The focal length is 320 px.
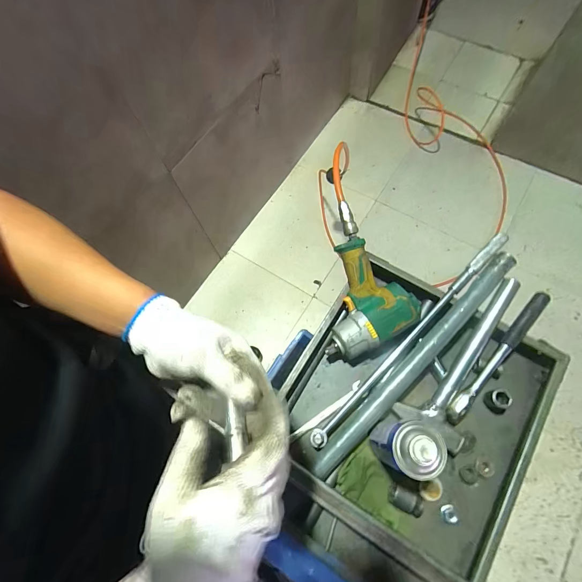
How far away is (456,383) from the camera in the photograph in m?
0.514

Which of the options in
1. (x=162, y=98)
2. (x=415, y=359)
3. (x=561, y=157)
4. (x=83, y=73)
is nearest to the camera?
(x=415, y=359)

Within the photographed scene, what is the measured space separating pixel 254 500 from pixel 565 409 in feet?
4.563

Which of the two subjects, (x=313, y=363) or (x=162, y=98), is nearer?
(x=313, y=363)

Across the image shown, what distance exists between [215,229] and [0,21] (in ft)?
2.920

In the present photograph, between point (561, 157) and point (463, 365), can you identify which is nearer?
point (463, 365)

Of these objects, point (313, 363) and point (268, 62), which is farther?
point (268, 62)

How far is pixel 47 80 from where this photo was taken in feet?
2.221

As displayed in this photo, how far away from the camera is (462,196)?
144.3 cm

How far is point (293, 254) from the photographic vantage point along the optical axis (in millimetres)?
1470

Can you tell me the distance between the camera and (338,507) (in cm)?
44.2

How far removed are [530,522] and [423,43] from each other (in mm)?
2181

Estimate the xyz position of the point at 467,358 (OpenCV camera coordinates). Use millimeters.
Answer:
(284, 109, 511)

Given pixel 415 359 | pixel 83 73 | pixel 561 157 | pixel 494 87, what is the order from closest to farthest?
1. pixel 415 359
2. pixel 83 73
3. pixel 561 157
4. pixel 494 87

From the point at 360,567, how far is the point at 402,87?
197.3 cm

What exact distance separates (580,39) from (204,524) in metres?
1.800

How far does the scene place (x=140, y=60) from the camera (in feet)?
2.281

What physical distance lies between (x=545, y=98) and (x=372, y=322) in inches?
57.99

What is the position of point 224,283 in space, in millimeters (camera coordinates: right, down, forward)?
(-305, -36, 1451)

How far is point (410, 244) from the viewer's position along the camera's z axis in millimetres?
1437

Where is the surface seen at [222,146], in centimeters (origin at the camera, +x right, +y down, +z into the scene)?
(-24.1, -50.5, 110.9)

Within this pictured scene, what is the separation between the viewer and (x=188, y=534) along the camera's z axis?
220 millimetres

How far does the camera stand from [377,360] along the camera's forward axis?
56.0cm
